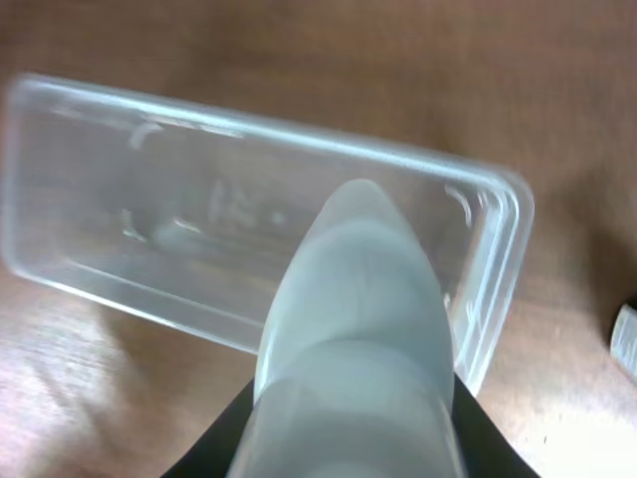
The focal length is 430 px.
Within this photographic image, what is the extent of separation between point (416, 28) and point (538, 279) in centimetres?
19.8

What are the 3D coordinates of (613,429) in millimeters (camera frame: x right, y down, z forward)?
(214, 138, 302)

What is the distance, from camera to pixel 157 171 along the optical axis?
37.0 cm

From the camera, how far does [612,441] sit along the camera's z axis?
304 millimetres

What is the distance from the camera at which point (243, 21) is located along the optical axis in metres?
0.332

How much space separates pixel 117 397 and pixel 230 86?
0.309 m

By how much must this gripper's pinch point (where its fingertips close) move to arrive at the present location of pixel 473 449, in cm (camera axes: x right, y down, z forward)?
(2.0, -0.3, -3.2)

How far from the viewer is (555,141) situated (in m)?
0.286

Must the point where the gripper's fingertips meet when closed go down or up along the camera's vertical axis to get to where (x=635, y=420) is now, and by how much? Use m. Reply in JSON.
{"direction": "down", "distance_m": 0.095}

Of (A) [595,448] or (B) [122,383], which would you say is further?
(B) [122,383]

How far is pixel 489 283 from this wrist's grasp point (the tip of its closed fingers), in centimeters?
24.8

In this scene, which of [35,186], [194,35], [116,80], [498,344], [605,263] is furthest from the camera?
[35,186]

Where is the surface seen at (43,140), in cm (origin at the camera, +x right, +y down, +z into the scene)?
(-20.7, -7.4, 32.7)

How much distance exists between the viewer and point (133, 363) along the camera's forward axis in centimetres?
40.6

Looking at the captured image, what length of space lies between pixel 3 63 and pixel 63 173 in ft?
0.377

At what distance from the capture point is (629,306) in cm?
28.6

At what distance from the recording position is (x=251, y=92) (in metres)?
0.339

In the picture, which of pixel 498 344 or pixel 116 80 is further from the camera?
pixel 116 80

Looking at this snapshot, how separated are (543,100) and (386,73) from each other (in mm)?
109

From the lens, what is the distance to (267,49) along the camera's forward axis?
1.084 feet

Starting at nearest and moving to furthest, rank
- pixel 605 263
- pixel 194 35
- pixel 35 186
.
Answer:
pixel 605 263
pixel 194 35
pixel 35 186

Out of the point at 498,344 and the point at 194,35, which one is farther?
the point at 194,35

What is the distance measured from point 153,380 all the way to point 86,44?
30.3cm

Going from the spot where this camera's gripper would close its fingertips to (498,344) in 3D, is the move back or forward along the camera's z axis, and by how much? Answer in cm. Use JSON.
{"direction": "forward", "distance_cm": 22.0}

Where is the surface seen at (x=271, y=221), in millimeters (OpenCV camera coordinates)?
(-37, -14, 348)

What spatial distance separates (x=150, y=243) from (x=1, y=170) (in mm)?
172

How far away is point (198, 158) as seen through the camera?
0.357 metres
